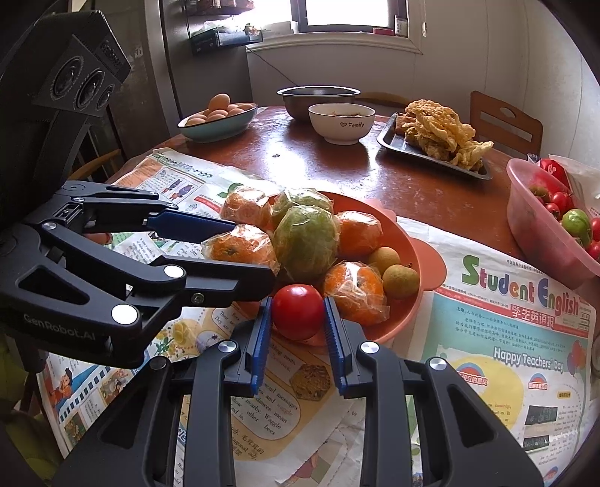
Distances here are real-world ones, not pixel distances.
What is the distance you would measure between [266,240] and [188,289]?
58mm

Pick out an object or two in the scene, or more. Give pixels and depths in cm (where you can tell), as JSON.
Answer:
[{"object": "pink basin", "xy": [532, 232]}, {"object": "red tomato", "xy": [297, 311], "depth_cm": 10.9}]

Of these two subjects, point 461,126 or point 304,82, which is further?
point 304,82

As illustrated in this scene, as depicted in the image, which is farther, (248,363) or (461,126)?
(461,126)

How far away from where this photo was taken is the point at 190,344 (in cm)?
14.0

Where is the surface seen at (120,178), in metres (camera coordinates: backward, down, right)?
(-0.368, -0.147, -0.377)

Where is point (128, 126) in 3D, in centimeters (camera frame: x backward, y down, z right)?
(-75.4, -57.3, -79.7)

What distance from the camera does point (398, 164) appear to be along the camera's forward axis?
1.000 feet

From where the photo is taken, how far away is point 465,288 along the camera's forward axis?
0.154 m

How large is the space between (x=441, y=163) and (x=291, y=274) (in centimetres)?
28.7

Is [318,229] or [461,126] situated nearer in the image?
[318,229]

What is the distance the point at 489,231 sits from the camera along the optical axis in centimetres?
19.8

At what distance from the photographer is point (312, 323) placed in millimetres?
109

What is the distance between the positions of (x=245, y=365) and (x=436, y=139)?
15.79 inches

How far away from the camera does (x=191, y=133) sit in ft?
1.286

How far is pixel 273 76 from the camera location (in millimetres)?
989

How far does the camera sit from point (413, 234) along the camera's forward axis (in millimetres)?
199

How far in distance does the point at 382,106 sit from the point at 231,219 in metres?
1.147
